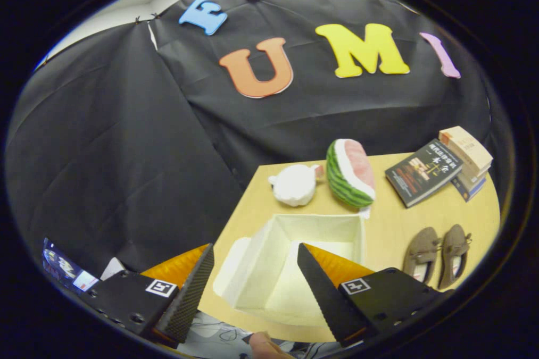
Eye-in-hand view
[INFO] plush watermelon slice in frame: yes
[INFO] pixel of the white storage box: (287, 242)
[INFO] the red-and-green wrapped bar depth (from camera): no red-and-green wrapped bar visible
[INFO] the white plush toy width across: 5.8 inches
